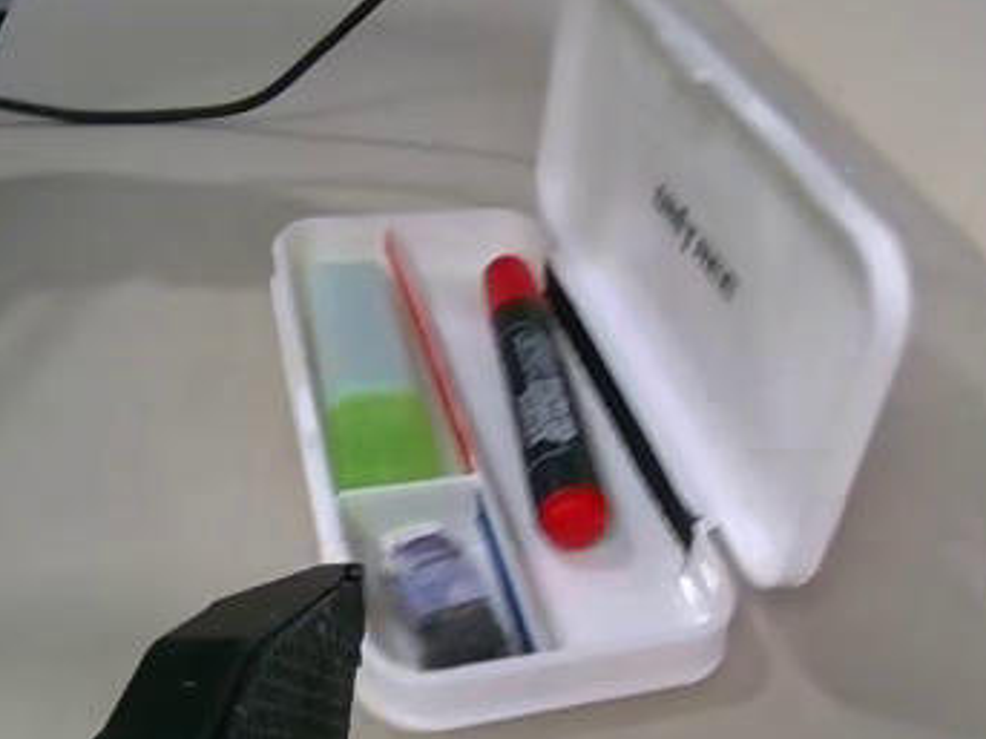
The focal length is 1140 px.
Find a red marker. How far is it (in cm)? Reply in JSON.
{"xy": [561, 467], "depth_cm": 27.7}
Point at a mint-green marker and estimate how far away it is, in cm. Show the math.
Location: (375, 415)
Edge pixels: (319, 385), (408, 363)
Size in pixels = sqrt((408 - 319)^2 + (385 - 363)^2) = 92 px
Real size ≈ 2.4 cm
Depth = focal length * real size / size in pixels = 1140 * 2.4 / 92 = 29.7 cm
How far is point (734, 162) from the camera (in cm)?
24.9
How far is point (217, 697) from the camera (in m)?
0.07
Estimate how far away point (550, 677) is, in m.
0.23
